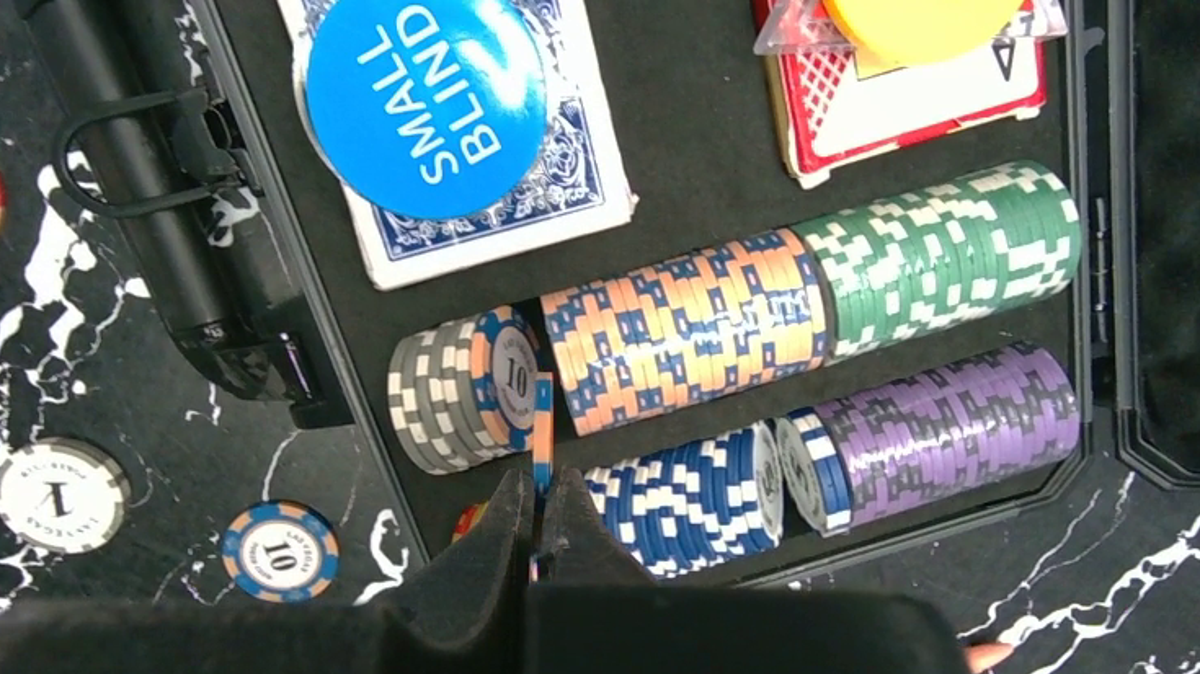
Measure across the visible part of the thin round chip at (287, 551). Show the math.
True size ~ 4.0 cm
Edge pixels: (222, 551), (338, 551)
Size in the image = 338 - 222 = 116 px
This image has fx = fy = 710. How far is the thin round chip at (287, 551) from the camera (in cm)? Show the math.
Distance = focal length * true size / size in the image = 710 * 4.0 / 116 = 24.5 cm
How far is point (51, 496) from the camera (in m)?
0.232
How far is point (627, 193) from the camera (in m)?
0.172
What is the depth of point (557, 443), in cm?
19.5
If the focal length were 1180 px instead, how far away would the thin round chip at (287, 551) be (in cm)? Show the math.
Distance = focal length * true size / size in the image = 1180 * 4.0 / 116 = 40.7 cm
